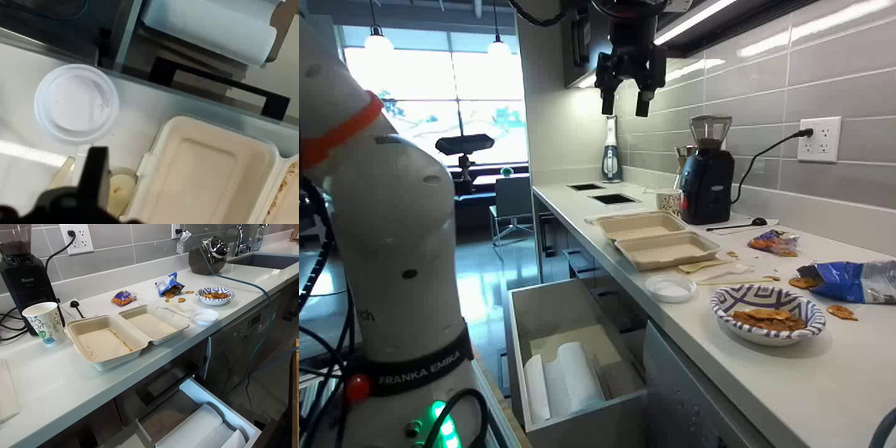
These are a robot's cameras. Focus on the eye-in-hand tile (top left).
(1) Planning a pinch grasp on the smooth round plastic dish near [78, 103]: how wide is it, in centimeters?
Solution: Approximately 9.4 centimeters.
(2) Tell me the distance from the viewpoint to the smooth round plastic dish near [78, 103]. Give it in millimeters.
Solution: Around 470 millimeters.
